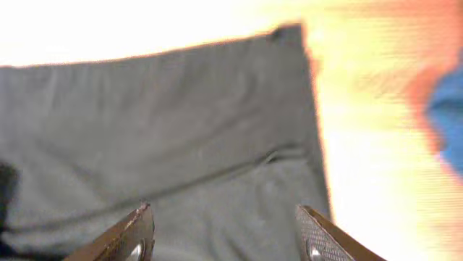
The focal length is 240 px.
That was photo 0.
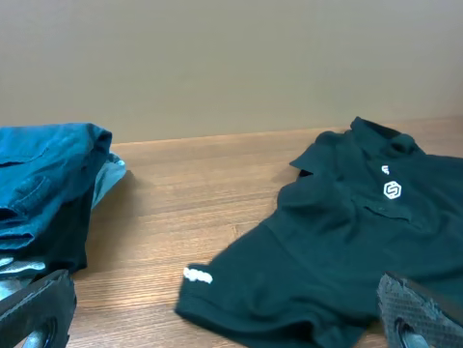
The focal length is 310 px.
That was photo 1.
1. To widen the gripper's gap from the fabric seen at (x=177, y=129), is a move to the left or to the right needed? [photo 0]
right
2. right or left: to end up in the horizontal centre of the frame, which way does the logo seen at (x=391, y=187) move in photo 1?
left
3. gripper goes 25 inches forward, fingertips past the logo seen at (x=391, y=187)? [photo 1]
Yes.
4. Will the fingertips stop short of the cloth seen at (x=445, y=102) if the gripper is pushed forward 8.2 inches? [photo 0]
No.
